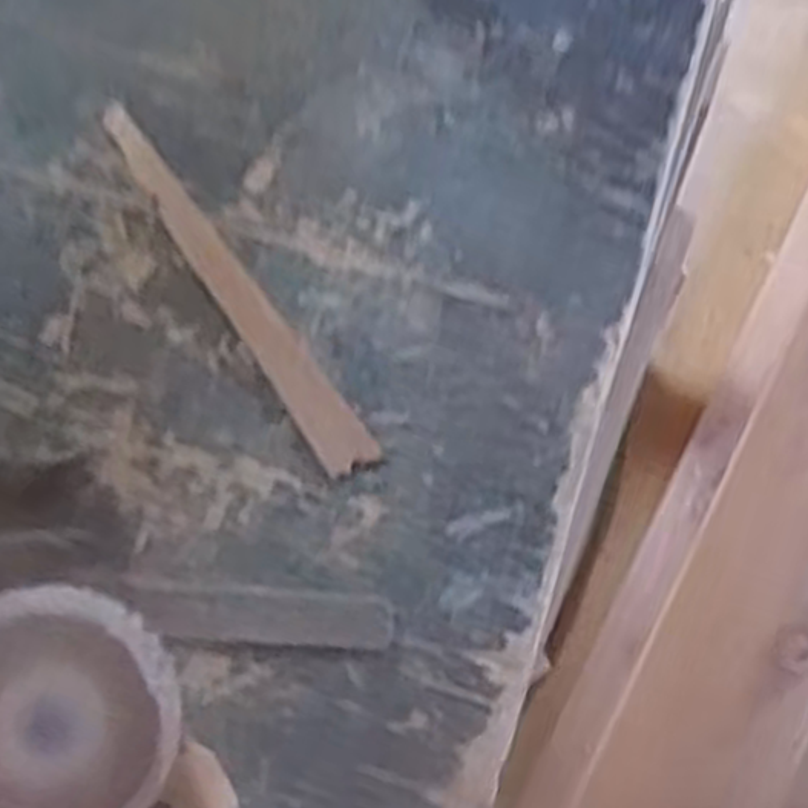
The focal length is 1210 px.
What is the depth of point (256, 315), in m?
0.57
